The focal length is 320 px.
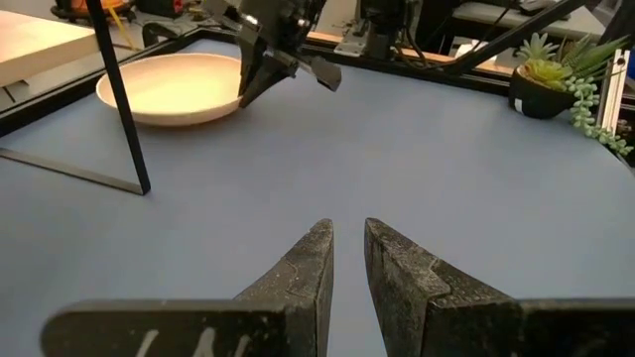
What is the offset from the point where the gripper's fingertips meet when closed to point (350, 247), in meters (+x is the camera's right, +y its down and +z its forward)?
(0.017, 0.038, 0.171)

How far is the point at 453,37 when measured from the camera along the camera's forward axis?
2.850 ft

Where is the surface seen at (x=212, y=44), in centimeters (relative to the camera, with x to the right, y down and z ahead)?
(-21.7, -27.9, 64.8)

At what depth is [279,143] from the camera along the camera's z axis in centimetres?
39.4

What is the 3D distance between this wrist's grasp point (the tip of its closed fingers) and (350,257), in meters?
0.17

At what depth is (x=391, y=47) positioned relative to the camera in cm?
60.5

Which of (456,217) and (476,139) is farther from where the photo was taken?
(476,139)

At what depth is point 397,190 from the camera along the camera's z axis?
0.35 metres

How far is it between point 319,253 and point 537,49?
1.997 ft

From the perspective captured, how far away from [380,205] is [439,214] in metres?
0.06

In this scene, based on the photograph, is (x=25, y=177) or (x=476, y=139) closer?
(x=25, y=177)

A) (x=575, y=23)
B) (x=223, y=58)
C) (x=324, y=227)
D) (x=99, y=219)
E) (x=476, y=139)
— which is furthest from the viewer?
(x=575, y=23)

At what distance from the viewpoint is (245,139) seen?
392mm

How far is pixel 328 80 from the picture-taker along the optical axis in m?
0.36

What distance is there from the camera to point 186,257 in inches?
10.10

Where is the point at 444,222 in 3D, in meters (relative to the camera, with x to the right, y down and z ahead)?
(0.123, 0.040, 0.314)

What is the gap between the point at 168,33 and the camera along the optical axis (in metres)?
0.61

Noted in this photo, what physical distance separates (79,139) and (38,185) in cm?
8.2

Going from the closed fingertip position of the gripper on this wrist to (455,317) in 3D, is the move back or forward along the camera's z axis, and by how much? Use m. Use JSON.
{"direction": "back", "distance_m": 0.061}

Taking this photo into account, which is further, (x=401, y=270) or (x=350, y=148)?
(x=350, y=148)

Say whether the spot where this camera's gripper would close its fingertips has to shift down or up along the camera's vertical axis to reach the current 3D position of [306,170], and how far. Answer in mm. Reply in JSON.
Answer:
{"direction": "up", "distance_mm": 32}

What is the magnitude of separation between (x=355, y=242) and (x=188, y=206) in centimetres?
15.8

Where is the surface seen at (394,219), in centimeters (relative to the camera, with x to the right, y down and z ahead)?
(7.2, 3.7, 31.2)

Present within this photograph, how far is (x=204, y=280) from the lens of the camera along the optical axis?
0.796ft

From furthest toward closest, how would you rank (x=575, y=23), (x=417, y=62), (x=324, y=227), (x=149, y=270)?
(x=575, y=23) > (x=417, y=62) > (x=149, y=270) > (x=324, y=227)

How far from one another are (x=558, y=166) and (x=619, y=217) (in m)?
0.09

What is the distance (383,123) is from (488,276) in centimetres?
25.3
